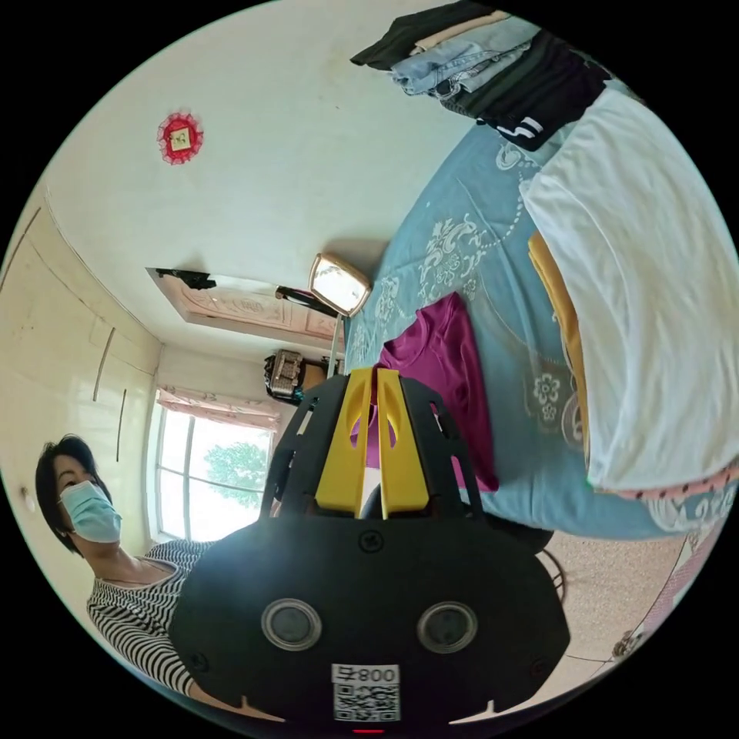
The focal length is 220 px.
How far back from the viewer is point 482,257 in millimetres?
504

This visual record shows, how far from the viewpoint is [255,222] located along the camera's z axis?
3.789 feet

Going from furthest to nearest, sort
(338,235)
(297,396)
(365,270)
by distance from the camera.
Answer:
(297,396)
(365,270)
(338,235)

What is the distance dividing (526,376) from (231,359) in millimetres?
4967

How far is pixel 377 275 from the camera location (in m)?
1.421

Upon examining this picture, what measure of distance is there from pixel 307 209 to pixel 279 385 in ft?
9.099

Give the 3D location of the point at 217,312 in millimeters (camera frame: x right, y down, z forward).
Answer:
(-2334, -946, 2665)

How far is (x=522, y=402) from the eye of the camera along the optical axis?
34.6 centimetres

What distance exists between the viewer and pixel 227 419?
148.90 inches

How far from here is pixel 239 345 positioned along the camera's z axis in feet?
11.281

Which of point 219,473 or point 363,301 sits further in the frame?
point 219,473

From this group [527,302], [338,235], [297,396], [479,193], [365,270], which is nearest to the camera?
[527,302]

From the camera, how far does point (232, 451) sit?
3880mm

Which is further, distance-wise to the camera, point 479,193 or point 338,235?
point 338,235

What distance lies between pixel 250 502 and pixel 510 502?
513.5 centimetres

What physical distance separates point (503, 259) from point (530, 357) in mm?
267

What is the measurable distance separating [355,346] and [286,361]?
2.170 meters

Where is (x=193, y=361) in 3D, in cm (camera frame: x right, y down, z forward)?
(-387.3, -32.2, 370.6)

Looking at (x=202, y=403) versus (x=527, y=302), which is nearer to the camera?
(x=527, y=302)

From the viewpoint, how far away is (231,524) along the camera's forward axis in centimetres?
347.2

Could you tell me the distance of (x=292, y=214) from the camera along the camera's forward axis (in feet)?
3.671

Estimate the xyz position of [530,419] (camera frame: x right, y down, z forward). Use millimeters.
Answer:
(280, 77, 321)

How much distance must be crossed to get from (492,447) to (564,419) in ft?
0.533
